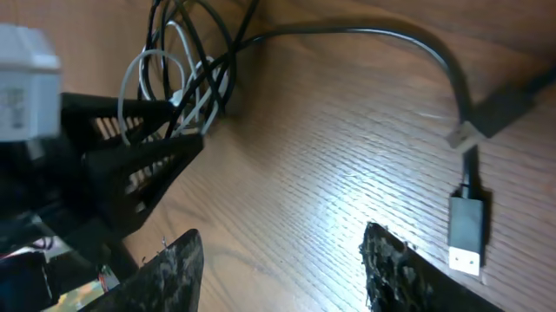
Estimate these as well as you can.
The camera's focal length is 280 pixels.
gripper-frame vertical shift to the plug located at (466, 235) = down by 0.8 in
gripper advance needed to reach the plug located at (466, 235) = 1.4 in
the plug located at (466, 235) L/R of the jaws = right
